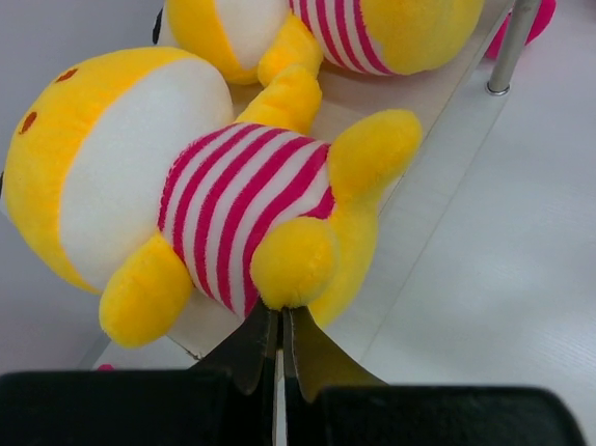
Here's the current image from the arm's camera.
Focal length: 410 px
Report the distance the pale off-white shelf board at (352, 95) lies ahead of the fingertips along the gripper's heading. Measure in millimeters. 134 millimeters
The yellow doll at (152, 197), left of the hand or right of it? left
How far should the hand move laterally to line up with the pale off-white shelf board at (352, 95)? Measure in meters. right by 0.04 meters
